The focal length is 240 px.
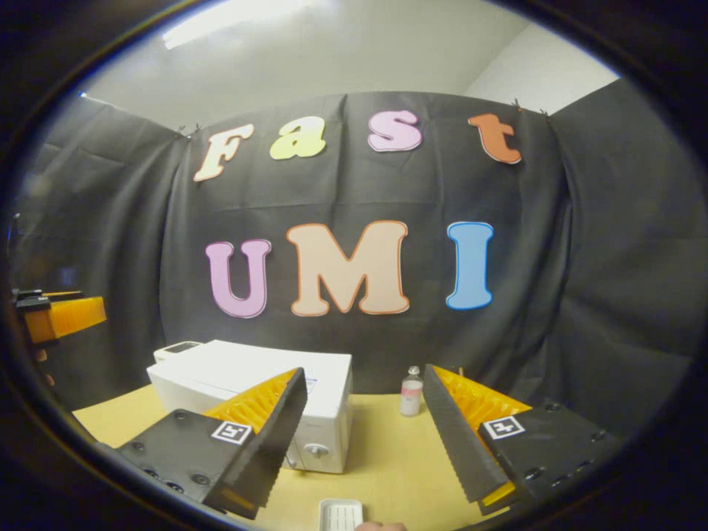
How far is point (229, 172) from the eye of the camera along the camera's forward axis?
0.782 metres

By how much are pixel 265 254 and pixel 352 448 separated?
2.281 feet

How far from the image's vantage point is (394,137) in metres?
0.711

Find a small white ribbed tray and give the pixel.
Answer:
(340, 514)

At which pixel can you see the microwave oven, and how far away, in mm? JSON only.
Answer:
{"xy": [258, 376], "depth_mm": 397}

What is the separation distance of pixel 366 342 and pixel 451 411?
0.641m

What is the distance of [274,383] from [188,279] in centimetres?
90.1

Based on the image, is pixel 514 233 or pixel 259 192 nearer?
pixel 514 233

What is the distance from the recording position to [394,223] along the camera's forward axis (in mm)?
693

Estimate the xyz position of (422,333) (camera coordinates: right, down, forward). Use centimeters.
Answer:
(21.3, 24.0, 68.0)

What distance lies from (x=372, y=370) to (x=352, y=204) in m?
0.606

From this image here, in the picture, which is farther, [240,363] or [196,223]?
[196,223]

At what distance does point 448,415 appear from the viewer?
0.087 m

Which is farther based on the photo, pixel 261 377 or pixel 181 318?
pixel 181 318

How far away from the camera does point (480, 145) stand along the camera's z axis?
655 mm

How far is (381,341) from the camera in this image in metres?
0.692

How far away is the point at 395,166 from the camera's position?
2.302ft

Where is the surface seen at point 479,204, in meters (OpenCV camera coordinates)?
(0.402, -0.225, 0.658)

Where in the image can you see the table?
[391,450]

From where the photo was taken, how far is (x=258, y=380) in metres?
0.381
